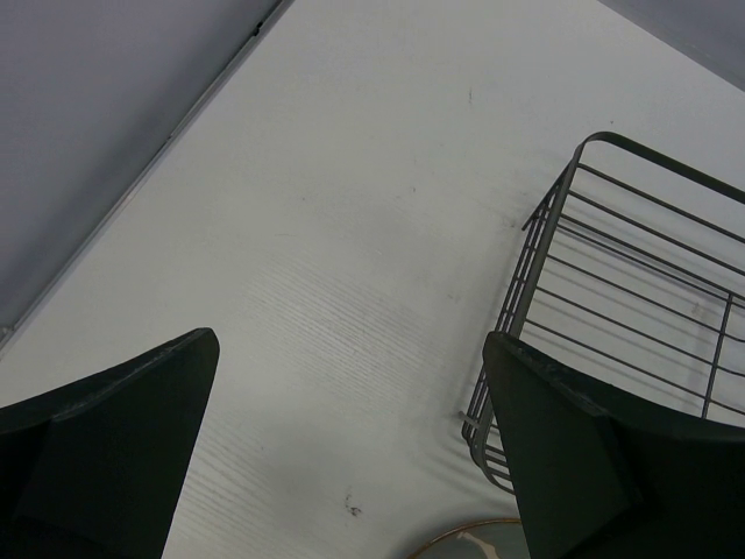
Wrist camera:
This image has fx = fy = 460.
Operator: If the camera turned toward the dish rack at column 626, row 288 and badly overshot, from which edge of the view would the dish rack at column 626, row 288 leave, right or left?
Robot: left
Operator: Want the pale mint-green plate at column 490, row 538 farther from the image centre? Push it from which side, left or right?
Robot: left
Operator: Which way should the gripper drift, left or right, to steer clear of the dish rack at column 626, row 288?
Robot: left
